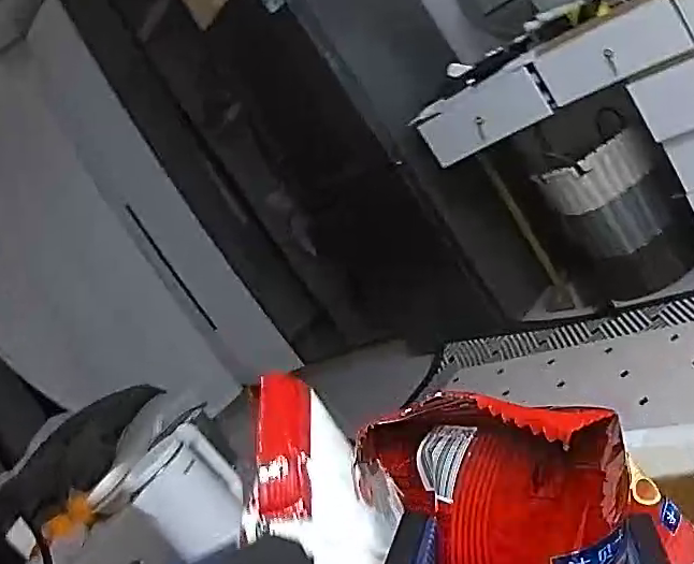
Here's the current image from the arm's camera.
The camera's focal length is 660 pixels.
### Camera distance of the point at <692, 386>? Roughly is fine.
The point at <692, 386> sits about 1.50 m away.

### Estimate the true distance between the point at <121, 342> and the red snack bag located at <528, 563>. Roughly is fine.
I'd say 3.87 m.

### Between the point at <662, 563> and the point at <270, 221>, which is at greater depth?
The point at <270, 221> is the farther one.

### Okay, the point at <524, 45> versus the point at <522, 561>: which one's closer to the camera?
That would be the point at <522, 561>.

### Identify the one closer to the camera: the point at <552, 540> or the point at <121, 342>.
The point at <552, 540> is the nearer one.

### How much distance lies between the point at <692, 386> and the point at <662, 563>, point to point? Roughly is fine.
I get 1.65 m.

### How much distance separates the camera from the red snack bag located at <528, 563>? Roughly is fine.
Around 0.10 m.

